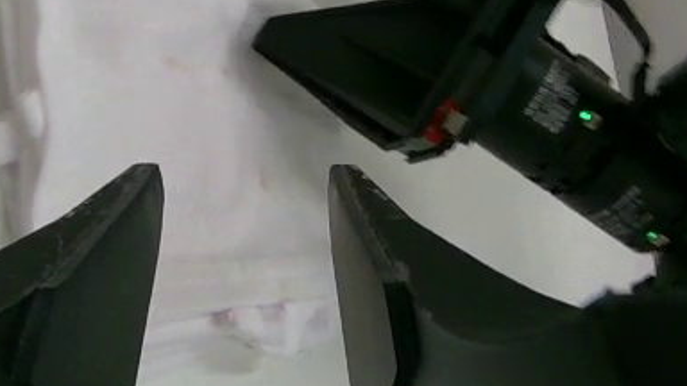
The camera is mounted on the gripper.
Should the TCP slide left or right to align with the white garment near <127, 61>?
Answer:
left
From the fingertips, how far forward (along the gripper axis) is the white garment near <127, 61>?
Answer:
approx. 11.7 cm
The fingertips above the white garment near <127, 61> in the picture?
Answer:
no
